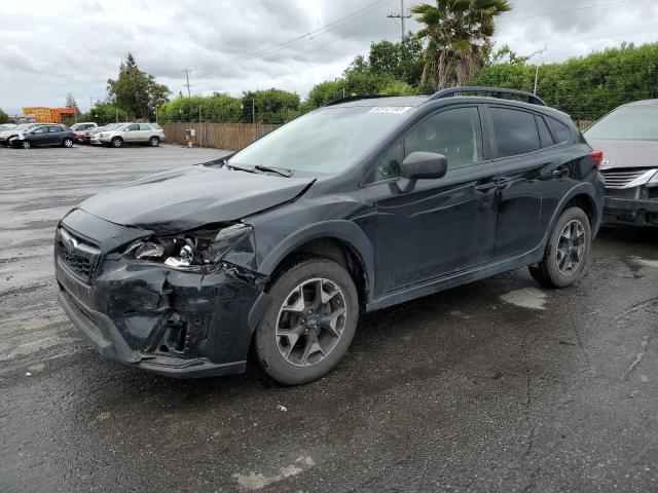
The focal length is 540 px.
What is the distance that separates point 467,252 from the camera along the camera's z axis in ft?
13.3

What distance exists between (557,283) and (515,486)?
299 cm

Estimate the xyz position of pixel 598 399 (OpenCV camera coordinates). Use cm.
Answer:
(155, 88, 312)

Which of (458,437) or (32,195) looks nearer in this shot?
(458,437)

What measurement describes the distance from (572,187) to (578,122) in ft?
40.1

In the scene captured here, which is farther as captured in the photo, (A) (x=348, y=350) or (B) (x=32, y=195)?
(B) (x=32, y=195)

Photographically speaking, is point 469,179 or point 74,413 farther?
point 469,179

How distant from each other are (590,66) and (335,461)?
1611 cm

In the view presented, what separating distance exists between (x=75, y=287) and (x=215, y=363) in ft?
3.12

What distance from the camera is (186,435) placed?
2.76 metres

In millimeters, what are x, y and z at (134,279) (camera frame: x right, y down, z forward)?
(-983, 169, 2736)

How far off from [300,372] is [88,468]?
3.95ft

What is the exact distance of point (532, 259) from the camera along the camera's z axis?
4652 mm

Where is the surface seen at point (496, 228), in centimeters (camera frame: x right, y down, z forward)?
(130, -14, 423)

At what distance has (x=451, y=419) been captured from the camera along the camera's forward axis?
2916 mm

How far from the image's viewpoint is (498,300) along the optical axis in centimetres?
479

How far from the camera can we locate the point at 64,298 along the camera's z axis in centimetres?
341

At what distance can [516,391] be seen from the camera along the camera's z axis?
3.21m

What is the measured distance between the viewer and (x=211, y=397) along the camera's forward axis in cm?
312

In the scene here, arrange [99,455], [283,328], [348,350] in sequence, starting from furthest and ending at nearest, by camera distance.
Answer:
[348,350] → [283,328] → [99,455]

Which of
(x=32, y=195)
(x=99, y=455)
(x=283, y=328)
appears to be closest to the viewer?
(x=99, y=455)

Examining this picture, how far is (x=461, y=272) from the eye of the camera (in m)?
4.06

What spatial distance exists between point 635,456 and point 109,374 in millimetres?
2946
